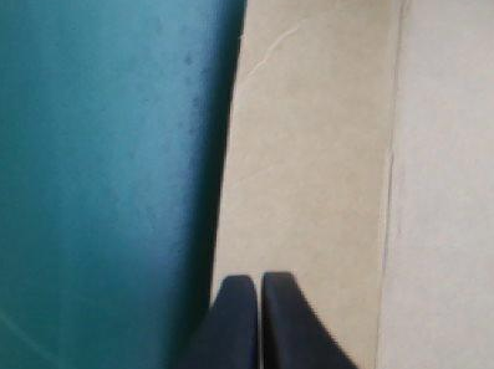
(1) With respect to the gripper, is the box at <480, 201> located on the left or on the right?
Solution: right
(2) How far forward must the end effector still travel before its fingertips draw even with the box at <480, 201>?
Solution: approx. 19.3 cm
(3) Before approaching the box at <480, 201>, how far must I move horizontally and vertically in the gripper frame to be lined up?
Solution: right 12.0 cm / down 6.4 cm
